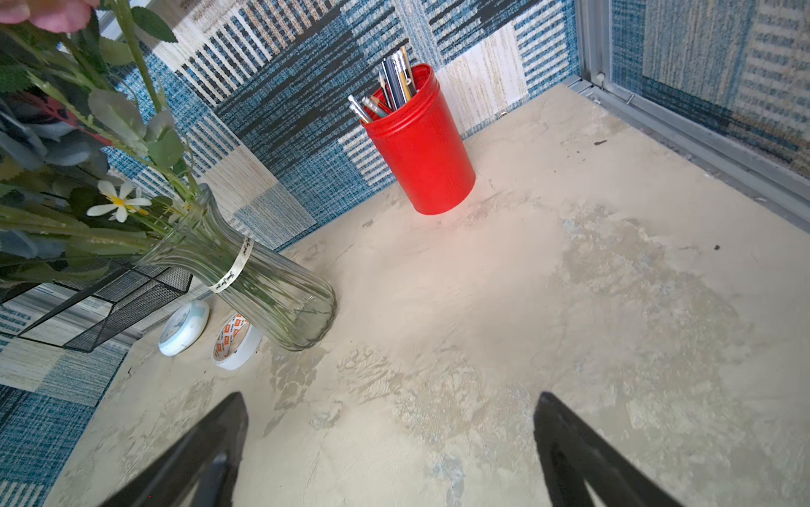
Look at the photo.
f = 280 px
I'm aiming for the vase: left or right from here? Left.
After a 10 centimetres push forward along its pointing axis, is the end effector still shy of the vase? Yep.
